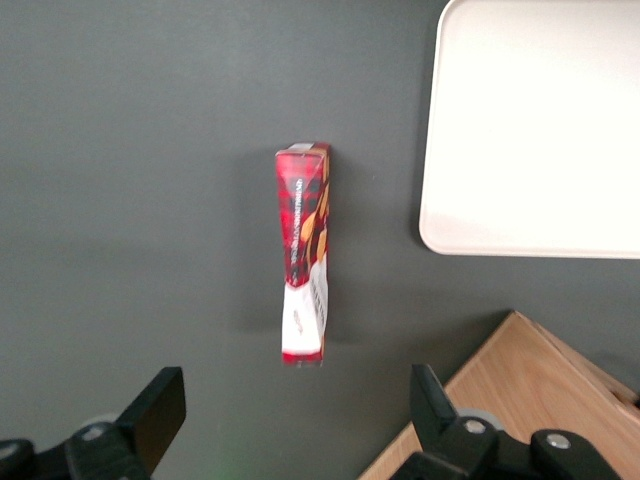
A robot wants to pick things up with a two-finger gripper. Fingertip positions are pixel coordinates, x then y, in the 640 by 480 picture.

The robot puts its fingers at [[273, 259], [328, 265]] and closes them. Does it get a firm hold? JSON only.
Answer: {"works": true}

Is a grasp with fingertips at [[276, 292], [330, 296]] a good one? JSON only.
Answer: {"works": true}

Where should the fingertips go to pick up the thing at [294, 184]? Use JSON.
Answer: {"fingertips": [[266, 250], [335, 273]]}

